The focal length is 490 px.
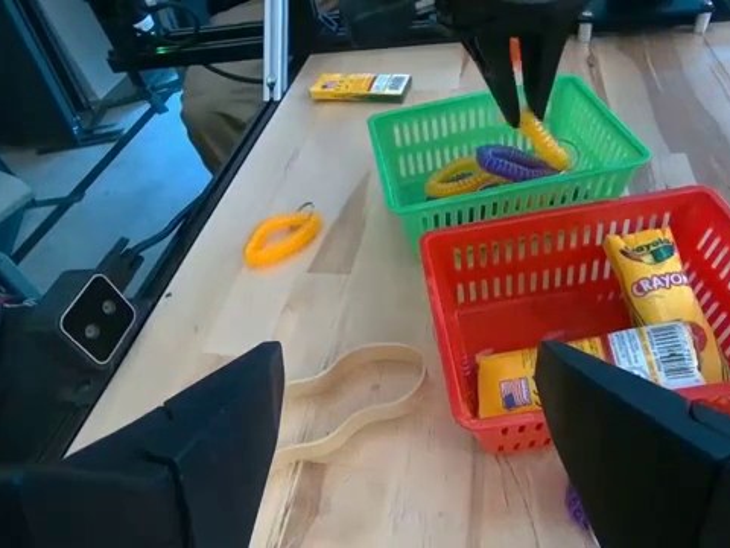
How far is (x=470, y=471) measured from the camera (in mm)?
229

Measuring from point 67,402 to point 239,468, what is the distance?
273mm

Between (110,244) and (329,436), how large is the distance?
1.825 m

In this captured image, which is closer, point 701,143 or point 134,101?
point 701,143

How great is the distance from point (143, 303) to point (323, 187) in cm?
16.1

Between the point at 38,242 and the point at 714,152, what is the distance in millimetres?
2179

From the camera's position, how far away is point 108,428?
0.281 metres

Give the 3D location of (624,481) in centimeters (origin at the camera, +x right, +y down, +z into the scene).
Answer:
(4.0, 3.2, 7.6)

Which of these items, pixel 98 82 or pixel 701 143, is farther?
pixel 98 82

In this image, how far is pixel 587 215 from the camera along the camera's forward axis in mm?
254

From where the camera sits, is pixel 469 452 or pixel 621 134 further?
pixel 621 134

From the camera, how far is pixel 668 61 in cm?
44.4

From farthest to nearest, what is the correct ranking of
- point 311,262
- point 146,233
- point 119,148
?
point 119,148 → point 146,233 → point 311,262

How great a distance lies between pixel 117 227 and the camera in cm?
188.2

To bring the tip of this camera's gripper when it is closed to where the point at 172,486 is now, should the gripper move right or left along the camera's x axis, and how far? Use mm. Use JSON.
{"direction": "left", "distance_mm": 35}

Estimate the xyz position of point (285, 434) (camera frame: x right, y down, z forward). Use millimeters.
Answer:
(-42, 84, 259)

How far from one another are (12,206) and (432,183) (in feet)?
2.111

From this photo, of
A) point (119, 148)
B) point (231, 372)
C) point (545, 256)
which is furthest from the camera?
point (119, 148)

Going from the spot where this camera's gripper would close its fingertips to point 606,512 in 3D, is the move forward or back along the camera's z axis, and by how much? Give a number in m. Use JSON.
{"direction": "back", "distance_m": 0.028}

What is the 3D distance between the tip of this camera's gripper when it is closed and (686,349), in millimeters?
156

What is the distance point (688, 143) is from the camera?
36.1 centimetres

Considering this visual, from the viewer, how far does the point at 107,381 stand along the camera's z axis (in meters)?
0.303

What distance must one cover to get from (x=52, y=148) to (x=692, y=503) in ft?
9.766

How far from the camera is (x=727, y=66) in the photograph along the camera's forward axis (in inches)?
16.57

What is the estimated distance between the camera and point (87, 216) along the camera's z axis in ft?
6.485

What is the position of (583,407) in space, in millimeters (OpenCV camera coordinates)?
(39, 24, 86)

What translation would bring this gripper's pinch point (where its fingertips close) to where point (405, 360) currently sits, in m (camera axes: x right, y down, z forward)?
(0.010, 0.030, 0.167)
